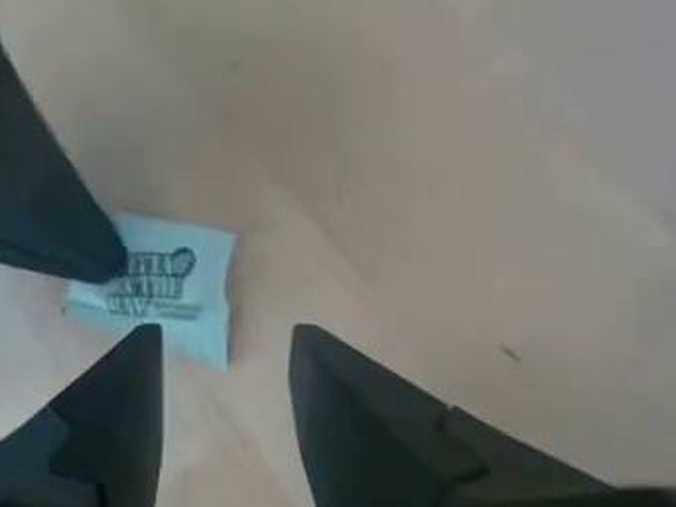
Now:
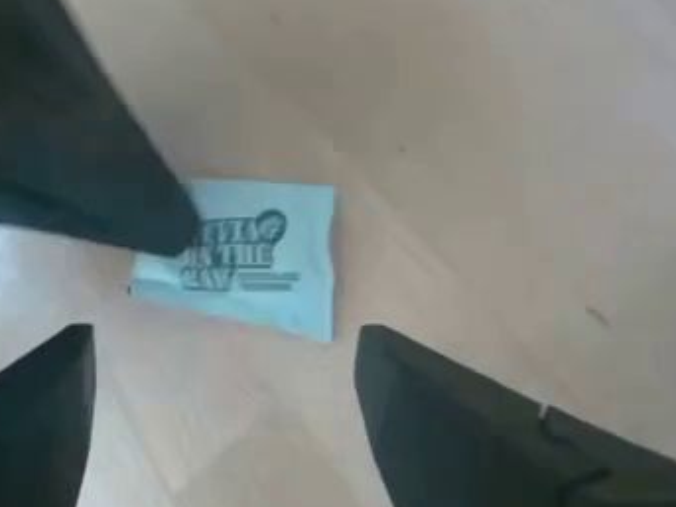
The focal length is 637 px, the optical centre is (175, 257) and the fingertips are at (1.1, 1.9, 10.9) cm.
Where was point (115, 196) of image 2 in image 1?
[52, 226]
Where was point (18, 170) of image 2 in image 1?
out of view
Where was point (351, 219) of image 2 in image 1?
[249, 262]
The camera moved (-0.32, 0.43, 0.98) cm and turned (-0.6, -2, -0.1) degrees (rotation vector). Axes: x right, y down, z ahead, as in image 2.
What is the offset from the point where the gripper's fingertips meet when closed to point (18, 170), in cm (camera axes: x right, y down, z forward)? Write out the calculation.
In image 1: out of view, so can't triangulate
Depth by eye: about 14.0 cm
Right of the camera = (x - centre x) * depth / focal length = (18 - 175) * 14.0 / 637 = -3.5 cm
Down from the camera = (y - centre y) * depth / focal length = (170 - 257) * 14.0 / 637 = -1.9 cm
Offset = (right, down, depth) - fingertips = (-3.5, -1.9, 14.0) - (1.1, 1.9, 10.9) = (-4.6, -3.8, 3.1) cm
Between the fingers? no
